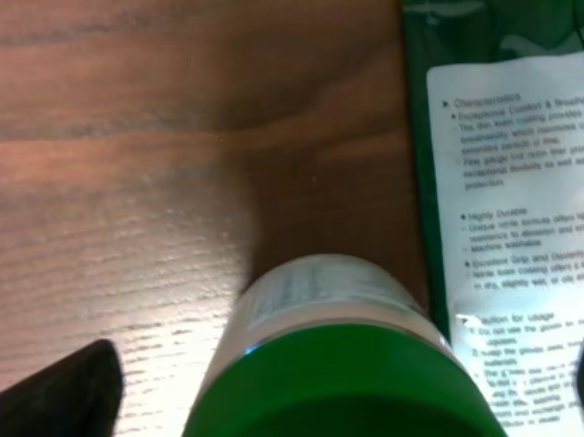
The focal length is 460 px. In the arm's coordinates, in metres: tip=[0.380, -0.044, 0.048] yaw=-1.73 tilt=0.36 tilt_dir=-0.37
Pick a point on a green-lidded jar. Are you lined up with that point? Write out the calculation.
Green-lidded jar: at (337, 388)
Going straight down, the gripper lands at: (340, 380)
Gap right in the picture ~ -0.002 m
Gap up in the picture ~ 0.010 m
Picture right, in the arm's axes = (cos(yaw), sin(yaw)) = (cos(-1.73), sin(-1.73)) = (-0.159, -0.987)
Picture up, in the arm's axes = (-sin(yaw), cos(yaw)) = (0.987, -0.159)
Move = gap right * picture right + gap up * picture up = -0.002 * (-0.159, -0.987) + 0.010 * (0.987, -0.159) = (0.010, 0.000) m
Target = tip + move = (0.380, -0.044) + (0.010, 0.000) = (0.390, -0.044) m
Length of the move = sqrt(0.010**2 + 0.000**2) = 0.010 m
Lined up (within 0.02 m)? 0.010 < 0.02, so yes
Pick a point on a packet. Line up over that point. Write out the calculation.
Packet: at (501, 66)
Going straight down, the gripper lands at: (340, 380)
Gap right in the picture ~ 0.054 m
Gap up in the picture ~ 0.076 m
Picture right, in the arm's axes = (cos(yaw), sin(yaw)) = (cos(-1.73), sin(-1.73)) = (-0.159, -0.987)
Picture up, in the arm's axes = (-sin(yaw), cos(yaw)) = (0.987, -0.159)
Move = gap right * picture right + gap up * picture up = 0.054 * (-0.159, -0.987) + 0.076 * (0.987, -0.159) = (0.066, -0.065) m
Target = tip + move = (0.380, -0.044) + (0.066, -0.065) = (0.446, -0.109) m
Length of the move = sqrt(0.066**2 + (-0.065)**2) = 0.093 m
Lined up to begin with (within 0.02 m)? 0.093 >= 0.02, so no
